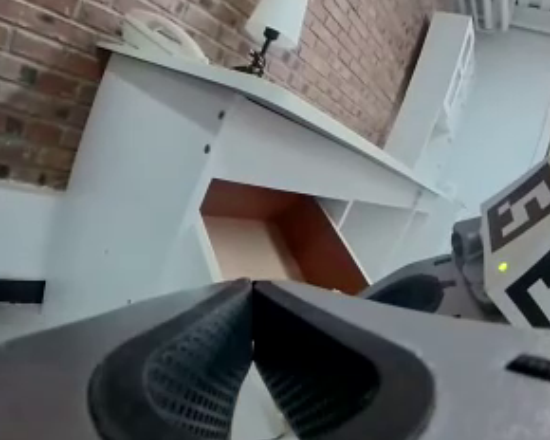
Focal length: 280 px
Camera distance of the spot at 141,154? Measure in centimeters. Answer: 31.7cm.
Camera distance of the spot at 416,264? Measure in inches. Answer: 9.4in.
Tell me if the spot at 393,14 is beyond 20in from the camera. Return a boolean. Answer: True
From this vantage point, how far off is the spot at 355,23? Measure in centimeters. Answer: 106.5cm.
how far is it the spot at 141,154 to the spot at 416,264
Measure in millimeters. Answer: 313mm.
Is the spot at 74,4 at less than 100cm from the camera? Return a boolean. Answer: True
